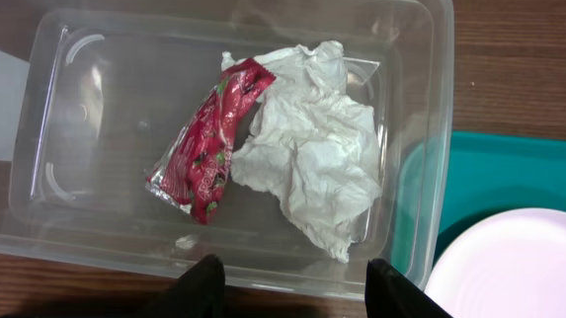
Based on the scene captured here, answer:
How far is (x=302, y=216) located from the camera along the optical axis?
0.771 feet

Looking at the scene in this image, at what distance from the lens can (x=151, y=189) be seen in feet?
0.868

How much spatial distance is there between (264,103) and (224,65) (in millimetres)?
51

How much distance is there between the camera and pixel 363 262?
0.874 ft

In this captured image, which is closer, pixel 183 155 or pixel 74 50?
pixel 183 155

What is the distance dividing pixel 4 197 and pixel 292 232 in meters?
0.241

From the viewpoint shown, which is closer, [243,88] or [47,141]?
[243,88]

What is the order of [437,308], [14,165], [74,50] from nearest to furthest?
1. [437,308]
2. [14,165]
3. [74,50]

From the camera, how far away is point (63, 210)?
283 millimetres

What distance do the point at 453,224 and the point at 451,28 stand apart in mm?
166

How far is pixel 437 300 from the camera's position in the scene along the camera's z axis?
0.816 feet

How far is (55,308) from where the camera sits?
0.280 metres

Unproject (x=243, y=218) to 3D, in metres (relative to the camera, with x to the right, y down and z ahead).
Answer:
(-0.033, 0.051, 0.276)

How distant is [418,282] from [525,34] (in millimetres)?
257

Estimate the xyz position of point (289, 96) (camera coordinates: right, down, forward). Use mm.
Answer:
(6, -50, 254)

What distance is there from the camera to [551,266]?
0.257 metres

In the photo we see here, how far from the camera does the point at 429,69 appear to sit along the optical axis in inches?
7.46

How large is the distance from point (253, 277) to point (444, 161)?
0.584 ft

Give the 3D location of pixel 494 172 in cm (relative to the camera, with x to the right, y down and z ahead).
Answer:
(18.3, 1.2, 26.8)

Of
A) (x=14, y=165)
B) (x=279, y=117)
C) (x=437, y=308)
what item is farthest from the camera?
(x=14, y=165)

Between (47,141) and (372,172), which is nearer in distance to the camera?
(372,172)

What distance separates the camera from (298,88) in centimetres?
25.6

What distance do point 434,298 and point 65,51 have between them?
37.9 cm
